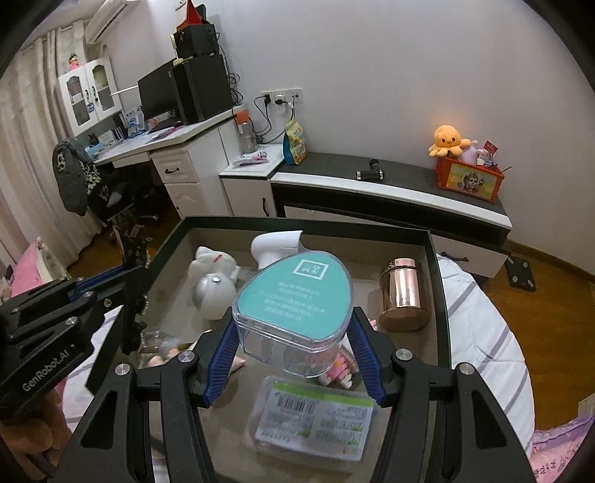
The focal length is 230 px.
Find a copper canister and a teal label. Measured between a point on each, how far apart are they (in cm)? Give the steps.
Copper canister: pixel (404, 311), depth: about 16.1 cm
Teal label: pixel (302, 294), depth: about 10.5 cm
Gap across the image: about 8.6 cm
Depth gap = 16.1 - 10.5 = 5.6 cm
Distance = sqrt(gap across the image^2 + depth gap^2) = sqrt(8.6^2 + 5.6^2) = 10.3 cm
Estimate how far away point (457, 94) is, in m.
0.667
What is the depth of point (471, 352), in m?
0.152
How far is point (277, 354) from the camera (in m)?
0.092
